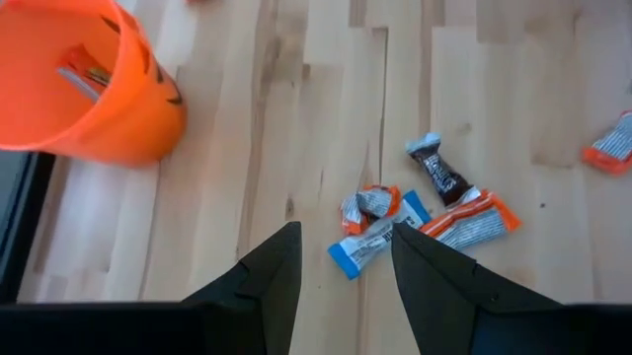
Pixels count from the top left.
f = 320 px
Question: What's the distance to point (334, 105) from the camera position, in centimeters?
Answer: 32.2 cm.

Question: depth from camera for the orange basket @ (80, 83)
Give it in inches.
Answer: 11.8 in.

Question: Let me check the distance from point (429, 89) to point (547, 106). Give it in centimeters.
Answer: 10.7 cm.

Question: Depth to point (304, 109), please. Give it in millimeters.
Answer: 326 mm.

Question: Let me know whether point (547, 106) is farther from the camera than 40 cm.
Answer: No.

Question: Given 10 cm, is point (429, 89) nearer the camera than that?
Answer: No.

